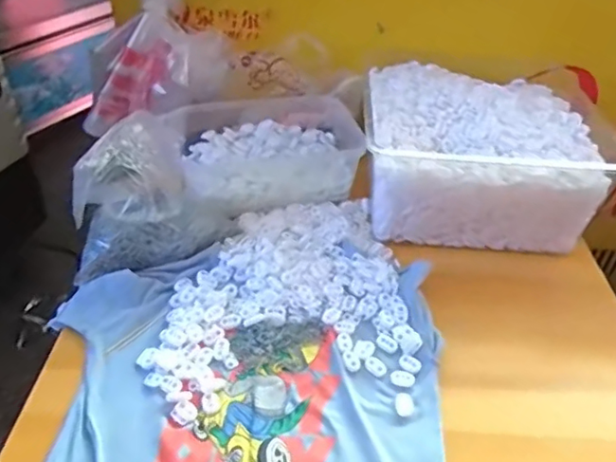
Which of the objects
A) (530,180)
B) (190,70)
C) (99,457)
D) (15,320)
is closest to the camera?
(99,457)

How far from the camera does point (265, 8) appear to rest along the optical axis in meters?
0.806

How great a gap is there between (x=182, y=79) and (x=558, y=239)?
0.539 meters

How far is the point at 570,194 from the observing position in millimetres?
630

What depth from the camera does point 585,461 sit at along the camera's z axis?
1.616ft

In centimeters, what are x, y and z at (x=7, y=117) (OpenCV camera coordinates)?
(-63.3, -24.0, 119.4)

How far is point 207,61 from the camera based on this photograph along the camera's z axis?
787mm

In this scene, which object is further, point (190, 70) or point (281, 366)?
point (190, 70)

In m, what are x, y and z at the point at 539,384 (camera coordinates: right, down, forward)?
(0.232, 0.153, 0.562)

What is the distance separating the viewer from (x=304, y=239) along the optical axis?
0.674 meters

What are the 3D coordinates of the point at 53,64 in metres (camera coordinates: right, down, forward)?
(-0.842, -0.553, 1.865)

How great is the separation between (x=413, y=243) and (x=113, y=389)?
1.221ft

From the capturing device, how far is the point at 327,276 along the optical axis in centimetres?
63.5

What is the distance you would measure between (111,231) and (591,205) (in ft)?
1.793

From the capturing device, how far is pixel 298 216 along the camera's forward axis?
704 millimetres

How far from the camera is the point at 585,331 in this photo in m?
0.608

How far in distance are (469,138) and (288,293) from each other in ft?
0.942

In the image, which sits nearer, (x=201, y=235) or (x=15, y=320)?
(x=201, y=235)

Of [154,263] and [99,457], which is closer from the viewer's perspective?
[99,457]

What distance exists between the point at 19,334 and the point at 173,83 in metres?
0.853

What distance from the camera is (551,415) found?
534 mm

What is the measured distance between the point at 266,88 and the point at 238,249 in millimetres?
274

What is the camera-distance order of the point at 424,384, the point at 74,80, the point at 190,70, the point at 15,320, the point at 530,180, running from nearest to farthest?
the point at 424,384, the point at 530,180, the point at 190,70, the point at 15,320, the point at 74,80
